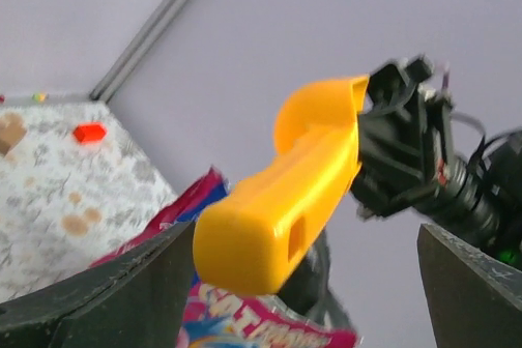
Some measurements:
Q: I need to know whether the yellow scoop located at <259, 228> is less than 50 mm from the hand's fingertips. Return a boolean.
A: true
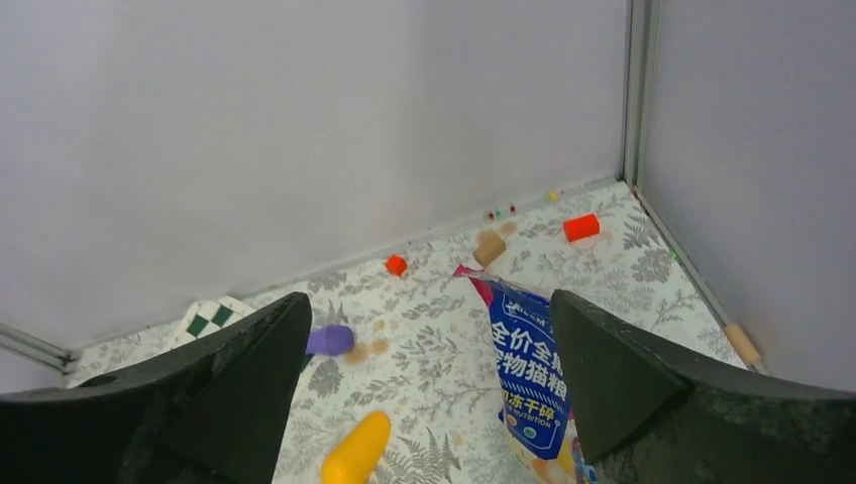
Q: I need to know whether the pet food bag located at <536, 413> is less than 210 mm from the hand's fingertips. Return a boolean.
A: false
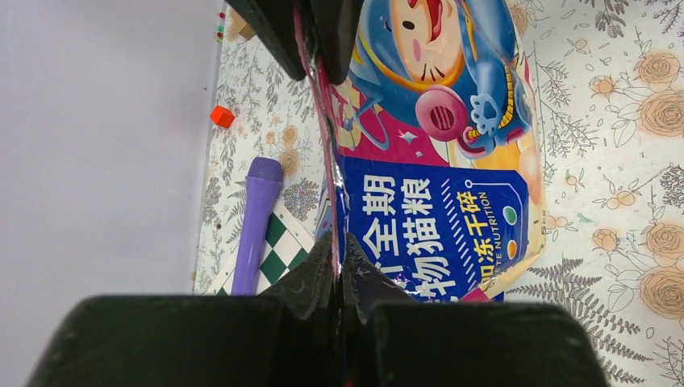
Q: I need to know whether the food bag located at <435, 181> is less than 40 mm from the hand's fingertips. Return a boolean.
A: false
